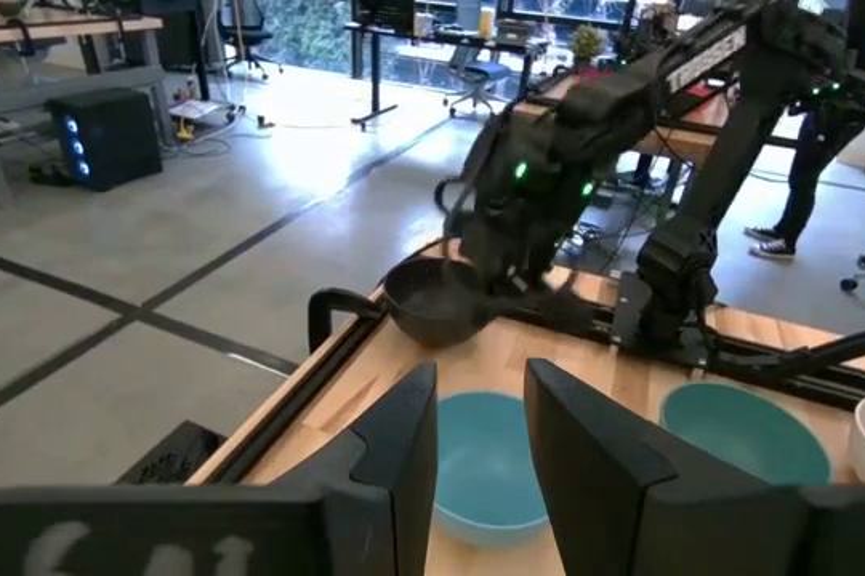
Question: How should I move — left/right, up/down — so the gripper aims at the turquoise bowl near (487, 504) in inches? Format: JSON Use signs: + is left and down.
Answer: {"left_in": -1.6, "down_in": 11.5}

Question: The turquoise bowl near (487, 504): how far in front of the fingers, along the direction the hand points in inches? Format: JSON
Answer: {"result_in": 11.3}

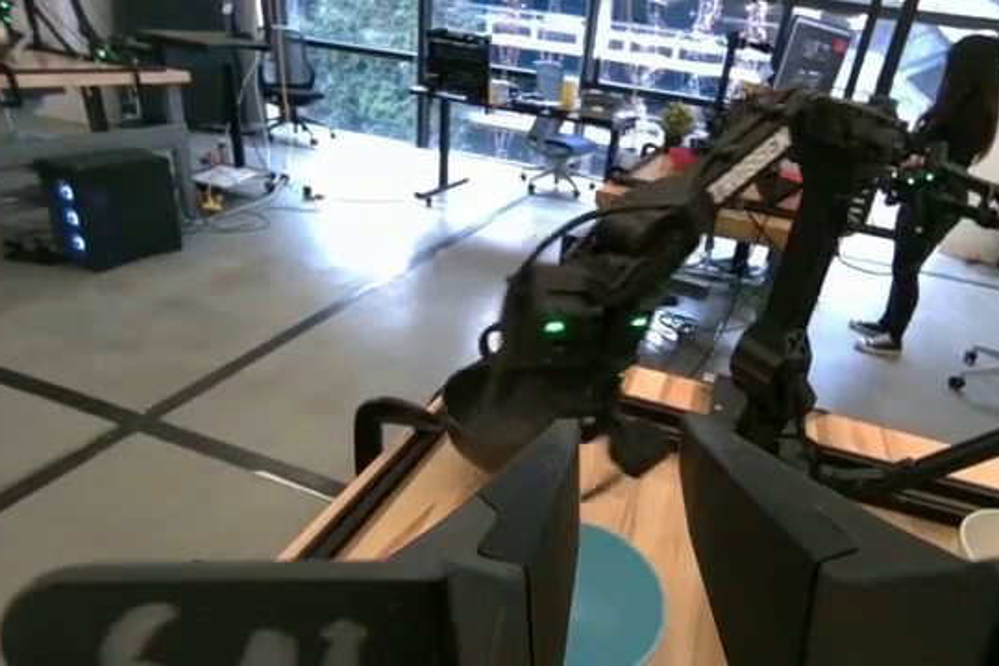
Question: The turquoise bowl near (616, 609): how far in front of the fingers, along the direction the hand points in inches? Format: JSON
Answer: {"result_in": 11.3}

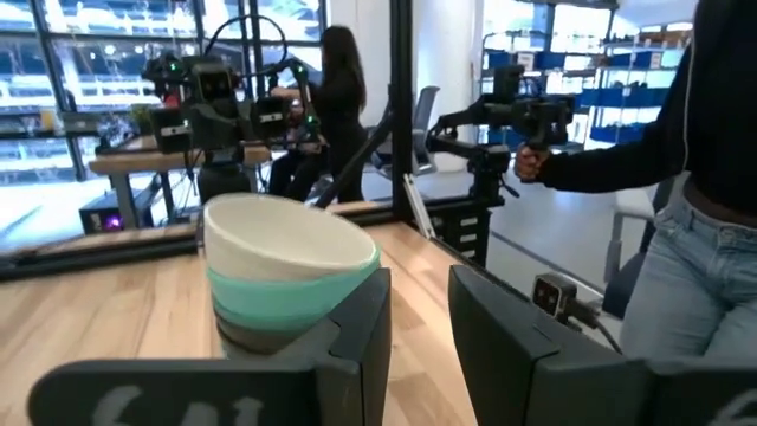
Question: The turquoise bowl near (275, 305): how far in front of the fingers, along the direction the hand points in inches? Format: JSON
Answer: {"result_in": 5.5}

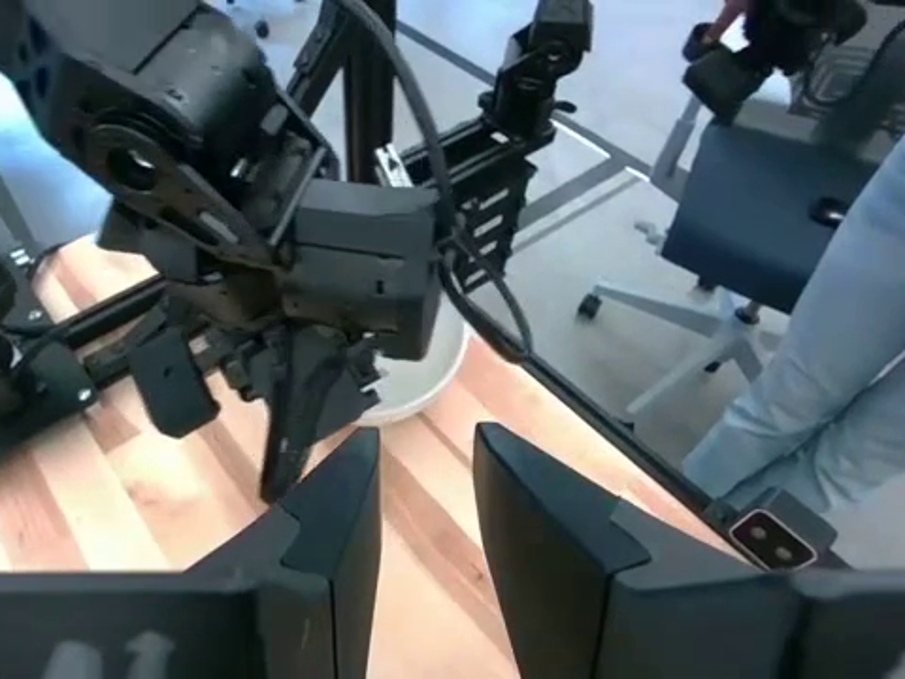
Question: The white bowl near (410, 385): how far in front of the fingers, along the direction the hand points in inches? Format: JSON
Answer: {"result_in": 13.6}

